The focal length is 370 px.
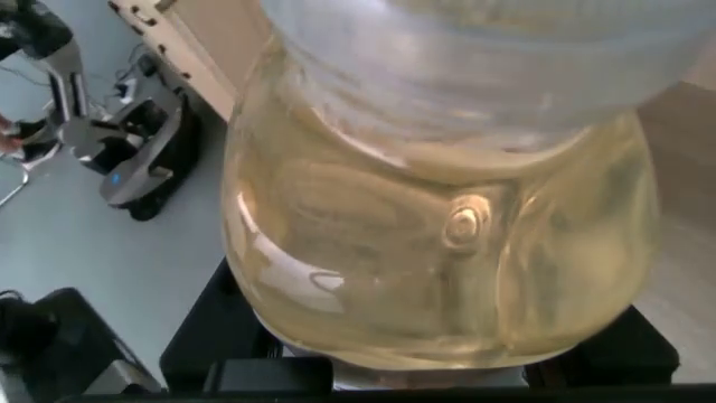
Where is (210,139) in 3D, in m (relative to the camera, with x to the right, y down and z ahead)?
(-0.716, -0.291, 1.782)

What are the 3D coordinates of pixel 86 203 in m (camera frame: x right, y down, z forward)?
(-1.428, 0.023, 1.908)

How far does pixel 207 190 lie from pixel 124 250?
18.96 inches

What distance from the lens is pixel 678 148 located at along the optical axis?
0.509 metres

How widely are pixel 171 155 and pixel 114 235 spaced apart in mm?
503

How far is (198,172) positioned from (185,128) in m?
0.211

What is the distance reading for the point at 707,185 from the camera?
478 millimetres

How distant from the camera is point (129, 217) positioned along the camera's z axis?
5.759 ft

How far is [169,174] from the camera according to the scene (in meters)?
1.668

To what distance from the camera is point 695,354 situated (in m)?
0.407

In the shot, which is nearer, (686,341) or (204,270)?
(686,341)

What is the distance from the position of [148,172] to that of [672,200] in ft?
5.733

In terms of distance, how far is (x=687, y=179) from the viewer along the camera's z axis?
1.600 ft

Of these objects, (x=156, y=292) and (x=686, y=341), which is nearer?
(x=686, y=341)

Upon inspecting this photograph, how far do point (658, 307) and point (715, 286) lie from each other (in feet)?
0.218

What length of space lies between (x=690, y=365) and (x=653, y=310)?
0.203 feet

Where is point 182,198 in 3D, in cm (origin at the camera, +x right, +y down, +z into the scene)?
(-80.5, -0.1, 167.9)

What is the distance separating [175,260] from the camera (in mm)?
1540

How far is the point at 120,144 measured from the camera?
157.1 centimetres

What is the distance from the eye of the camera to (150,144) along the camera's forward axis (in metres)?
1.624
